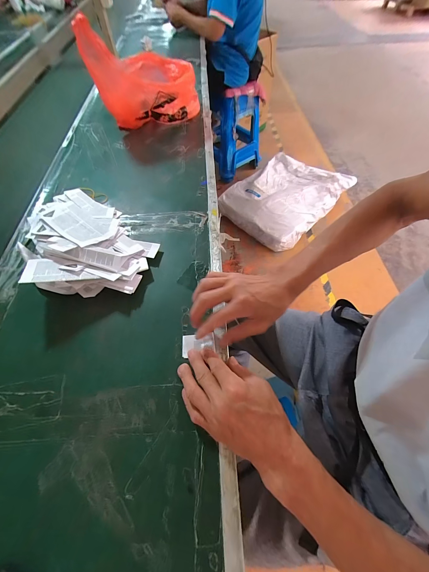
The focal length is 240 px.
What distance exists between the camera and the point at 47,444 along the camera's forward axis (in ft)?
0.98

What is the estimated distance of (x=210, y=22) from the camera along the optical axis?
114.1 cm

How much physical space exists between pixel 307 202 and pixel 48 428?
4.931 feet

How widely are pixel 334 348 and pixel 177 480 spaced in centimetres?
33.3

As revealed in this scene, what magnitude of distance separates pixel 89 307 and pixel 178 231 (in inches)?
8.66

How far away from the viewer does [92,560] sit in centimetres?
23.9

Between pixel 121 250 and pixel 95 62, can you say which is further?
pixel 95 62

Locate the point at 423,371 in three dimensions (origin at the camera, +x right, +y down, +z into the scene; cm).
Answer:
(21.1, 8.6, 23.6)

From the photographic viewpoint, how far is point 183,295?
41.1 centimetres

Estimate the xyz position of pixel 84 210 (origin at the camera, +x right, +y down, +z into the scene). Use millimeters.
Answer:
(-269, -154, 496)

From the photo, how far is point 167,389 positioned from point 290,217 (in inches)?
48.24

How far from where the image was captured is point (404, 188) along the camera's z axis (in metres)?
0.34

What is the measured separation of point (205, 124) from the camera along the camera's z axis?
71.8 cm

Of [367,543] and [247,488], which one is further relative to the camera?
[247,488]

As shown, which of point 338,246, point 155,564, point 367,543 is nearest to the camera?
point 367,543

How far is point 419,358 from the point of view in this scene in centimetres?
24.0

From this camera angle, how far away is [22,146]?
1.41 m

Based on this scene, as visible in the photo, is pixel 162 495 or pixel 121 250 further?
pixel 121 250

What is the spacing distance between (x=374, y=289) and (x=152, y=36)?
168.5 cm

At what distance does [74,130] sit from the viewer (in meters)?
0.70

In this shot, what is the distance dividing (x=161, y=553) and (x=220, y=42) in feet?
5.81

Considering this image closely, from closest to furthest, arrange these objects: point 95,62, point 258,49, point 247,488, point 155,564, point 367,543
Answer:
1. point 367,543
2. point 155,564
3. point 247,488
4. point 95,62
5. point 258,49

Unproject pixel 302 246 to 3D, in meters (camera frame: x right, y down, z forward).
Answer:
(0.525, -0.236, 1.417)
